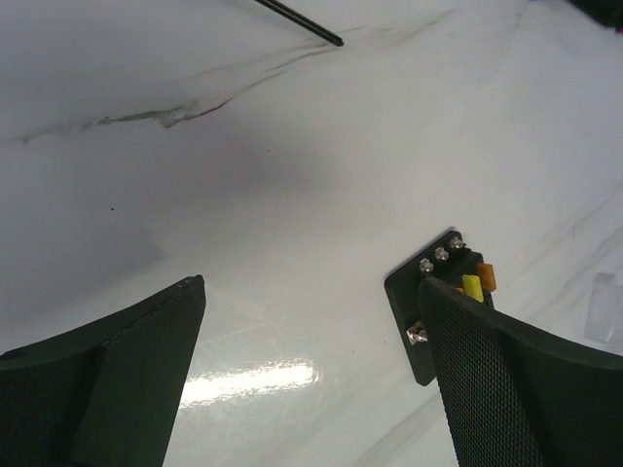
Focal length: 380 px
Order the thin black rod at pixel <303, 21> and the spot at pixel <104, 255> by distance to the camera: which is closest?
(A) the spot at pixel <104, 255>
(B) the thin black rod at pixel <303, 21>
A
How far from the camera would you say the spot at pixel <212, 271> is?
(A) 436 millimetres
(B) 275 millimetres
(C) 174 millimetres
C
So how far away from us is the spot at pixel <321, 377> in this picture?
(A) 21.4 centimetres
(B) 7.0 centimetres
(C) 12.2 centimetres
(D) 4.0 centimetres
A
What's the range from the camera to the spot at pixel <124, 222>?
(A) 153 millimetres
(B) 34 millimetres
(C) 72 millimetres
A
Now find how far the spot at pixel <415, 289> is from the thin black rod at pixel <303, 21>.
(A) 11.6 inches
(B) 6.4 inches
B
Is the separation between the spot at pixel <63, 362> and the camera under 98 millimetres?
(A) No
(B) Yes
B
